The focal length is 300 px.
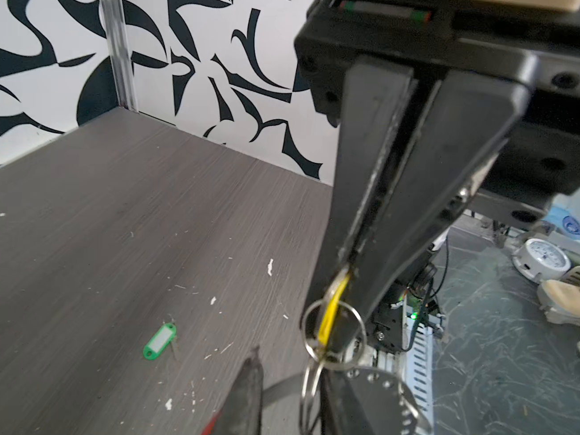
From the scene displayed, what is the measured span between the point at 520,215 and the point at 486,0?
0.072 meters

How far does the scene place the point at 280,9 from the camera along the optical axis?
1.966 ft

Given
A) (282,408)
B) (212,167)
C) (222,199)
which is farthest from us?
(212,167)

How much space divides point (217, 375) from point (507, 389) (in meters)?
0.418

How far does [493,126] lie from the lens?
0.072m

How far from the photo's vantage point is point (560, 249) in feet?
2.033

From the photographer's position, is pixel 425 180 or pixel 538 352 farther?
pixel 538 352

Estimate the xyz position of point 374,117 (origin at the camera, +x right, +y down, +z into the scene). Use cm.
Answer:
(2.4, -2.7, 8.4)

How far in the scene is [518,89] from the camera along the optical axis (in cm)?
7.2

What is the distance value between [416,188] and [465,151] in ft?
0.046

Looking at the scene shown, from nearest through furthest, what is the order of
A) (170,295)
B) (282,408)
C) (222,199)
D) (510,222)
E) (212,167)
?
(510,222) < (282,408) < (170,295) < (222,199) < (212,167)

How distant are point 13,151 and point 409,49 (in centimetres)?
81.4

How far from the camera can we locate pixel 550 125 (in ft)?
0.282

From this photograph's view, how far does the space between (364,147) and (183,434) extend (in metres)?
0.388

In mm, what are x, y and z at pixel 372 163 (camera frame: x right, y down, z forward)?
(24, -14, 84)

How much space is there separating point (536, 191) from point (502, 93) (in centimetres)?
5.4

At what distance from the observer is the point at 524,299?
1.884 feet

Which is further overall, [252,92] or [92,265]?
[252,92]

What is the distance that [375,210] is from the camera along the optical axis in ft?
0.287

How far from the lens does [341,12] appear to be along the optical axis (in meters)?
0.096

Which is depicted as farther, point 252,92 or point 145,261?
point 252,92

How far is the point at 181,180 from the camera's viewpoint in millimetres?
643

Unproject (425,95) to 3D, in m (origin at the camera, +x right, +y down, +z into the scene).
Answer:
(0.039, -0.033, 0.084)
